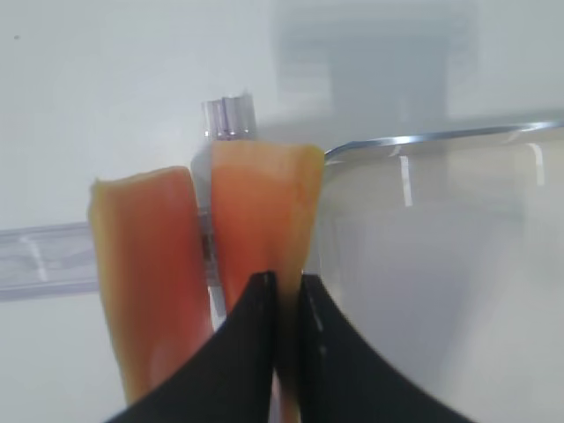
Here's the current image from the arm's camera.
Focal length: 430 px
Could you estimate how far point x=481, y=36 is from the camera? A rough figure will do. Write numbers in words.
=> One hundred eighty-three millimetres
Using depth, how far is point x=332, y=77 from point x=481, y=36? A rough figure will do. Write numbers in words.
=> Sixty-four millimetres
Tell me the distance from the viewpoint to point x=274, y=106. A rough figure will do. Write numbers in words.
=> One hundred ninety-two millimetres
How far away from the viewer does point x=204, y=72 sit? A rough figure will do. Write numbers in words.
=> One hundred ninety-one millimetres
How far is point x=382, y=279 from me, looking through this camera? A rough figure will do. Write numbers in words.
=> Two hundred ten millimetres
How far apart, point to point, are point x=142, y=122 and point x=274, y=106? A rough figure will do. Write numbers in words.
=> Sixty millimetres
